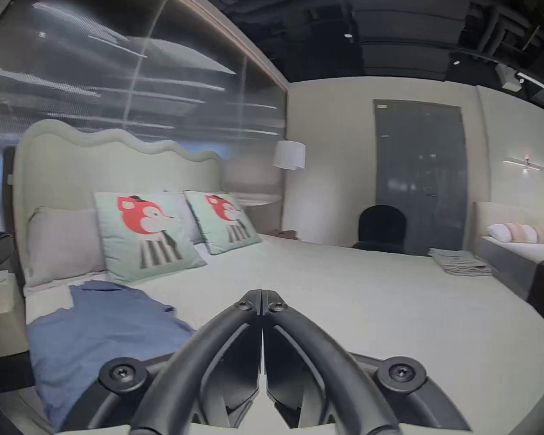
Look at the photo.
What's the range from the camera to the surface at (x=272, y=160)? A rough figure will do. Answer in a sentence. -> From the viewpoint of this photo, the surface at (x=272, y=160) is 2.62 m away.
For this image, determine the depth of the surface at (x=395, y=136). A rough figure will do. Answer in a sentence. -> In camera coordinates, the surface at (x=395, y=136) has a depth of 2.28 m.
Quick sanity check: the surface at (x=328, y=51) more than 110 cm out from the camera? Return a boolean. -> True
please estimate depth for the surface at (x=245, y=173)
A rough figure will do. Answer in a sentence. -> In this image, the depth of the surface at (x=245, y=173) is roughly 2.11 m.
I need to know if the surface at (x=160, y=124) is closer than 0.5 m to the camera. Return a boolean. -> False
